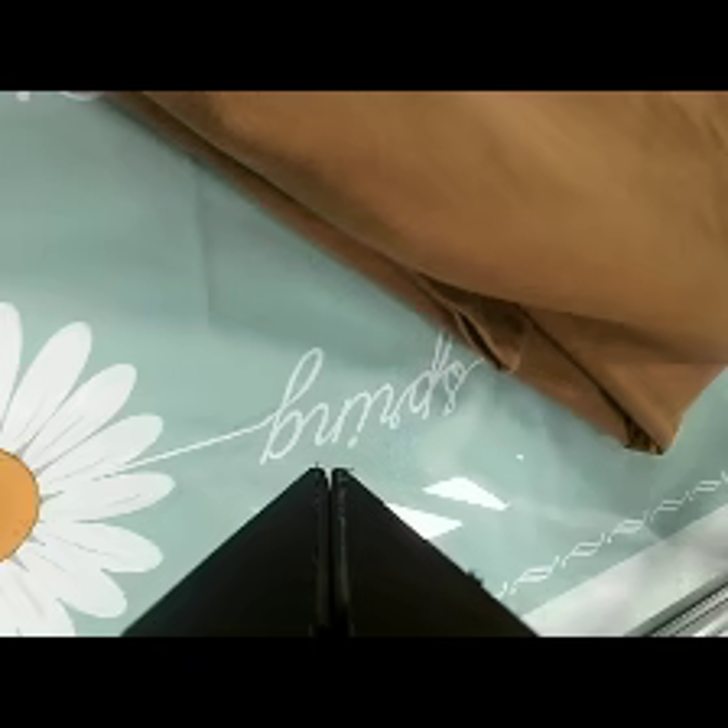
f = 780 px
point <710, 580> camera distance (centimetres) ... 45.5
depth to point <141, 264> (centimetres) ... 23.9
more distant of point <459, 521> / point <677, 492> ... point <677, 492>
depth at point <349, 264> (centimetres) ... 28.1
